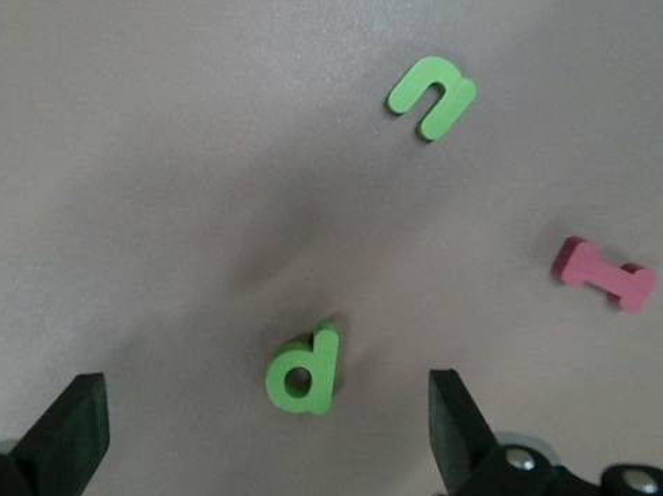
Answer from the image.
The approach-axis offset between the TCP and the small green foam letter seen at 296,358 is 1.2 inches.
To line the gripper up with the small green foam letter seen at 296,358, it needs to move 0.3 inches right.
